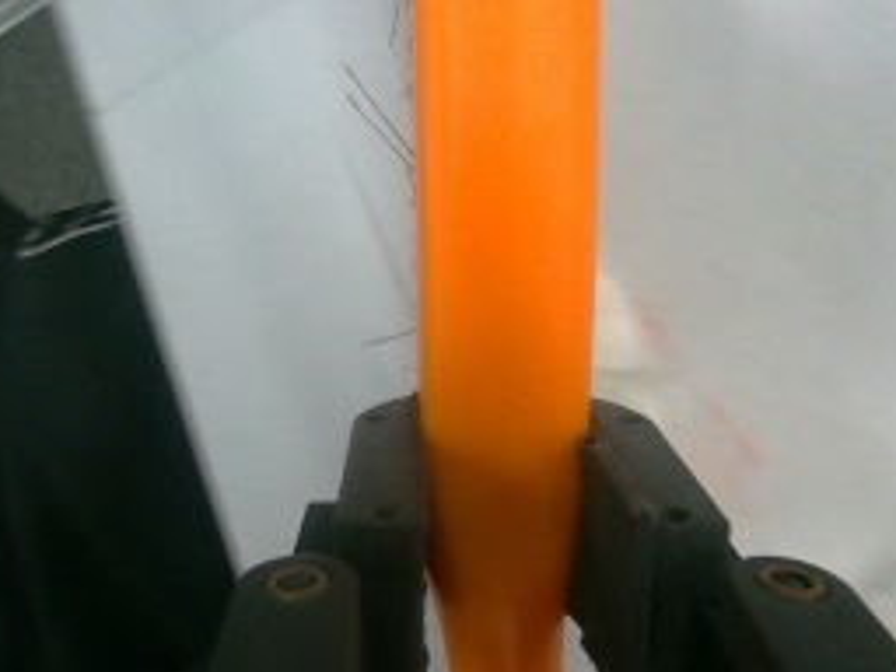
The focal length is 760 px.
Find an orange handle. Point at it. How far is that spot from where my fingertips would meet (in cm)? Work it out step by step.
Where the fingertips would meet: at (488, 477), depth: about 11.2 cm
Orange handle: at (505, 50), depth: about 8.3 cm
Forward = object depth - fingertip depth = 8.3 - 11.2 = -2.9 cm
Right of the fingertips: about 0.0 cm
Down from the fingertips: about -4.9 cm
Total distance = sqrt(forward^2 + right^2 + down^2) = sqrt((-2.9)^2 + 0.0^2 + (-4.9)^2) = 5.7 cm
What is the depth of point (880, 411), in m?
0.14
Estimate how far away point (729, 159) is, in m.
0.16
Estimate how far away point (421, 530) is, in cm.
7.7
